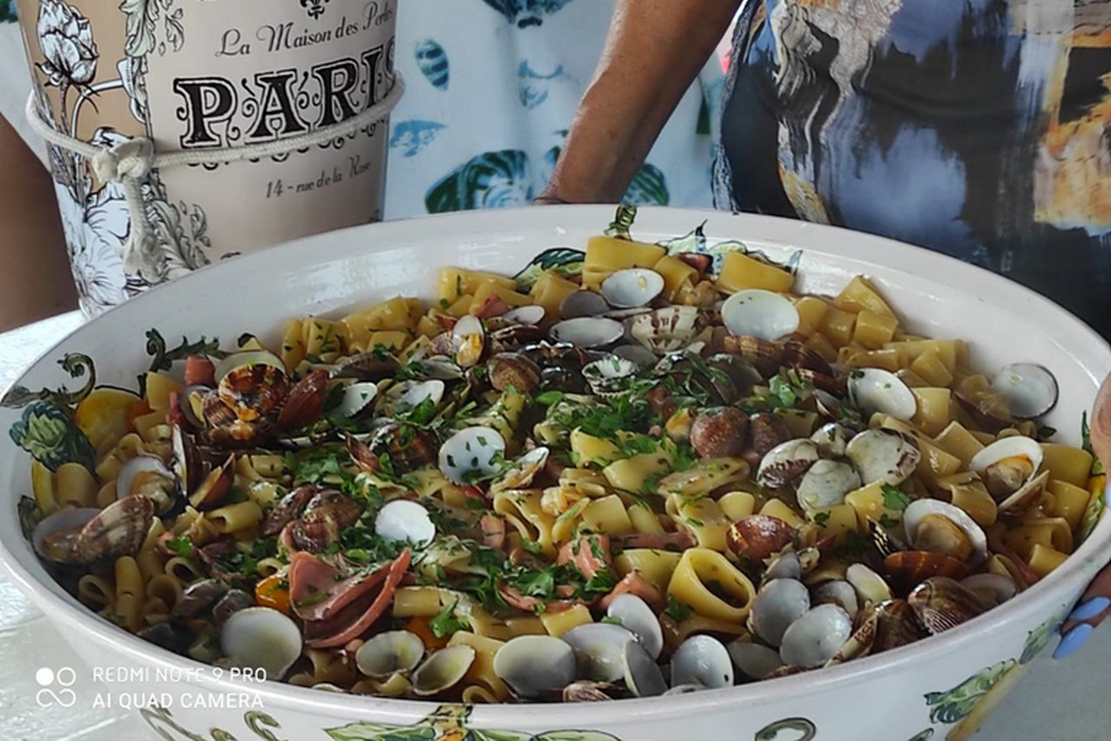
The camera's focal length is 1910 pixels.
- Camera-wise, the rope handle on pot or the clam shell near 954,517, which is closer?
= clam shell
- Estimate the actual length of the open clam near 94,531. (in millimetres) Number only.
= 53
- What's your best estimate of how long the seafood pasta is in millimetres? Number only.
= 475
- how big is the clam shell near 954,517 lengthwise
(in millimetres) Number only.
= 37
